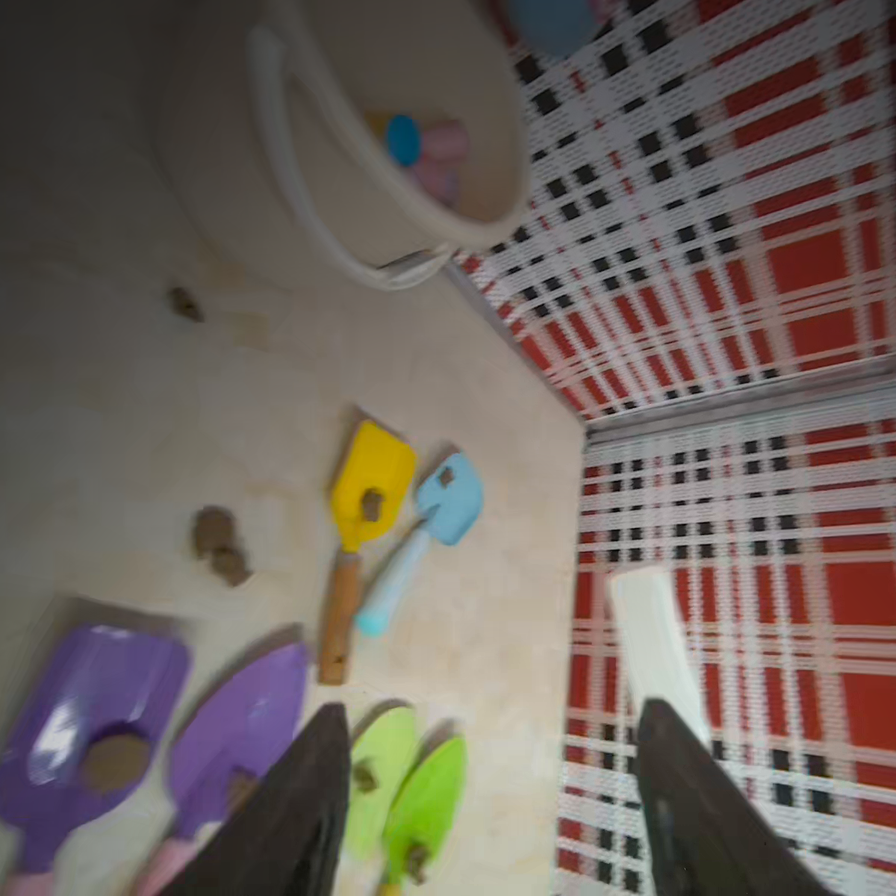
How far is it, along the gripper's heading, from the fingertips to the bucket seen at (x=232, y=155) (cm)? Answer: 25.8 cm
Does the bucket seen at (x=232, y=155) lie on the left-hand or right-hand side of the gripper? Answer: left
